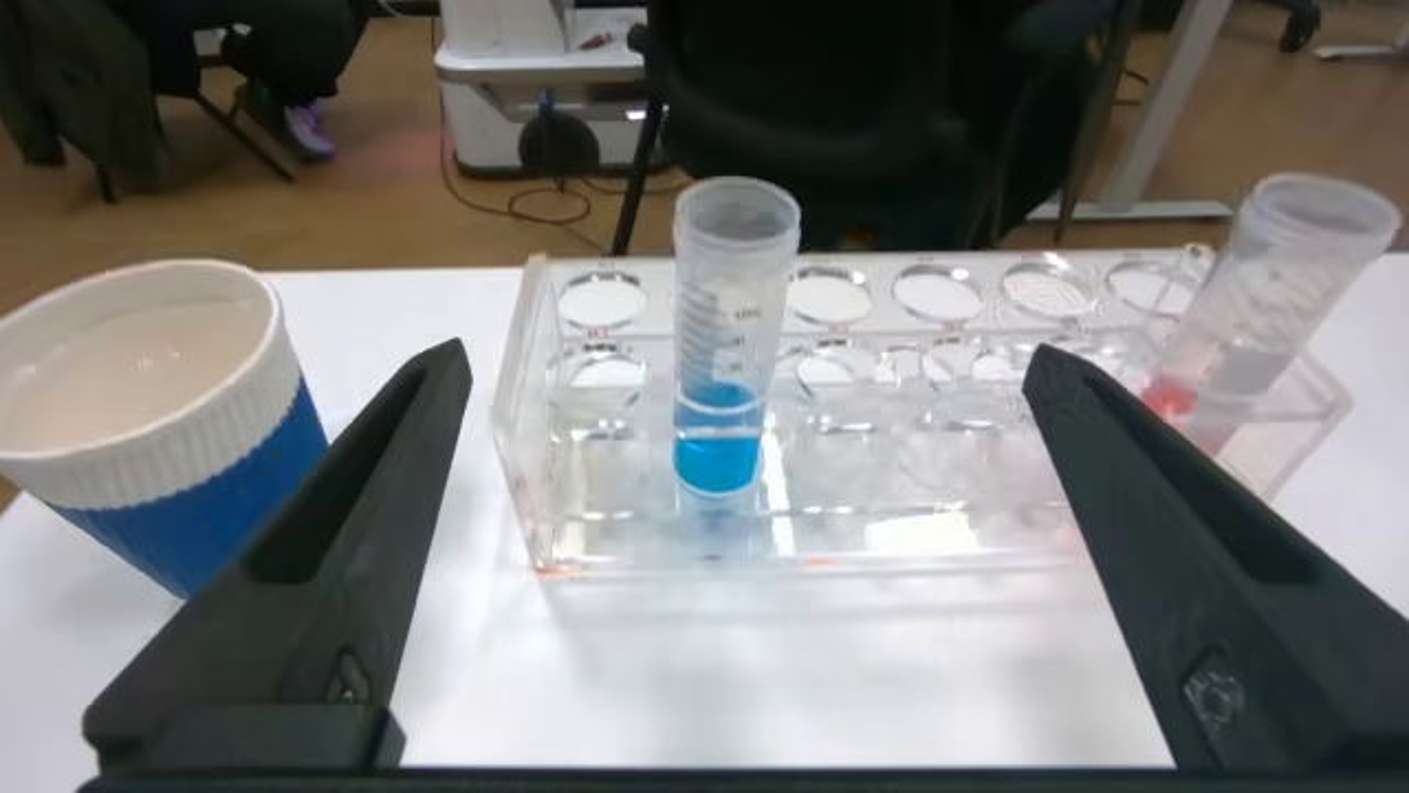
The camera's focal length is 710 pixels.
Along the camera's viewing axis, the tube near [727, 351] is 18.0 cm out.
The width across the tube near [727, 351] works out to 2.7 cm.
